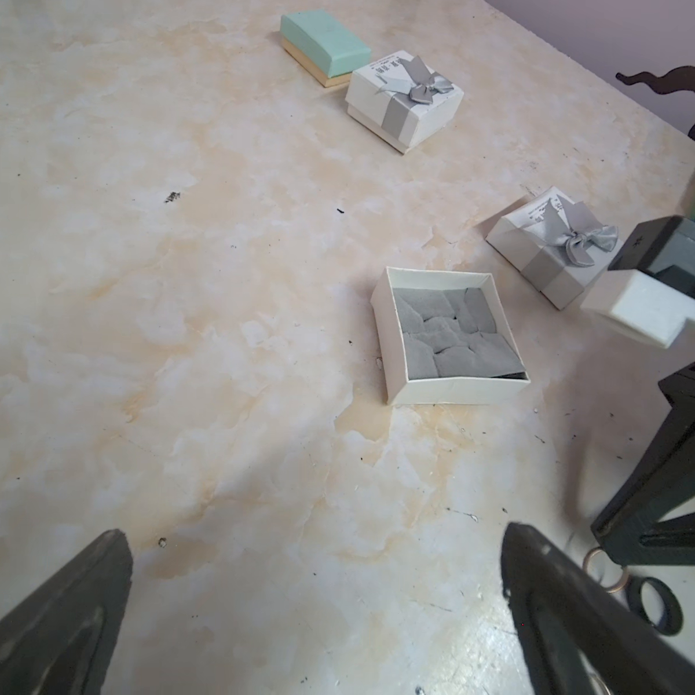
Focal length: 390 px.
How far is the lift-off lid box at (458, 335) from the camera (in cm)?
23.0
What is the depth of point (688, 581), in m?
0.206
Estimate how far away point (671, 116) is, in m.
0.528
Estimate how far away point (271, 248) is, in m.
0.268
